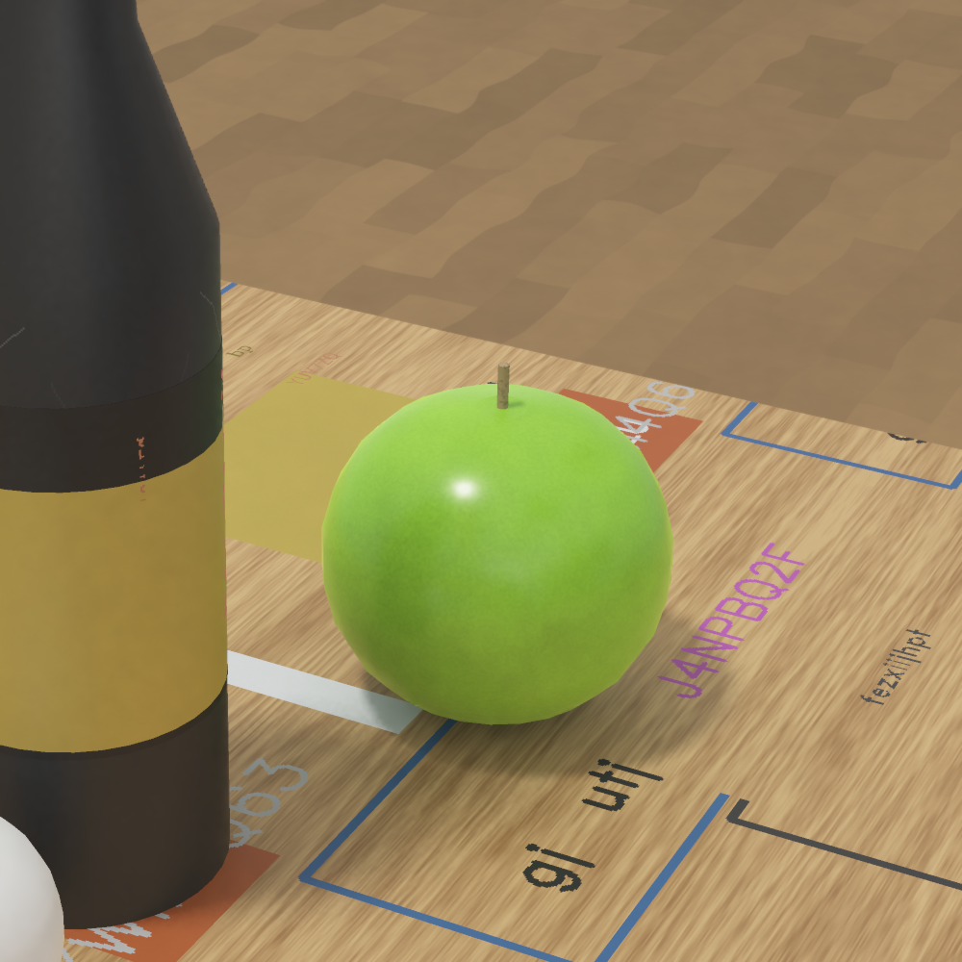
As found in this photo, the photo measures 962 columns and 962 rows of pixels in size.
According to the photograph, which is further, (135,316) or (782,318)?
(782,318)

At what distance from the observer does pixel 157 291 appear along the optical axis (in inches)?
18.93

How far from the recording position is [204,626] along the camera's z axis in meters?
0.523

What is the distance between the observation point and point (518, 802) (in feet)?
1.901

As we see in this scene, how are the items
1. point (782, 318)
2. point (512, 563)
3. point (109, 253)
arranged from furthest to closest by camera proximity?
point (782, 318) → point (512, 563) → point (109, 253)

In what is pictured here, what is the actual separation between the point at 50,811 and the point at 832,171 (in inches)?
86.45

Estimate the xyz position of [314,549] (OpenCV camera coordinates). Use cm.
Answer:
(-4.2, 1.7, 67.7)

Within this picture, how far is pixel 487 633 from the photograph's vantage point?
1.861 feet

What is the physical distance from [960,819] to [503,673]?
0.339ft

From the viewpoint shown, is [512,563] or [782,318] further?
[782,318]

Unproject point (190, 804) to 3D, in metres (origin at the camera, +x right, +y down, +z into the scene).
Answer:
(-0.058, 0.064, 0.536)

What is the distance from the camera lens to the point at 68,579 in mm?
499

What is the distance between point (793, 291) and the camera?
2.375m

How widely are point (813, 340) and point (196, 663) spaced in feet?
5.904

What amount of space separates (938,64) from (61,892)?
2.543 m

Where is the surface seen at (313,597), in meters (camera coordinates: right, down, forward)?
(-0.041, 0.028, 0.655)

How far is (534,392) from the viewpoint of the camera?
0.597 metres

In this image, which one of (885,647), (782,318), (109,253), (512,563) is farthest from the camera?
(782,318)

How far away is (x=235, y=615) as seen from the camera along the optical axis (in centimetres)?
64.7

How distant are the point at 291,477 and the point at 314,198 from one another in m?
1.851

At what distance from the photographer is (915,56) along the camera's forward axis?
2971mm

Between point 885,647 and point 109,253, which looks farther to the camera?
point 885,647
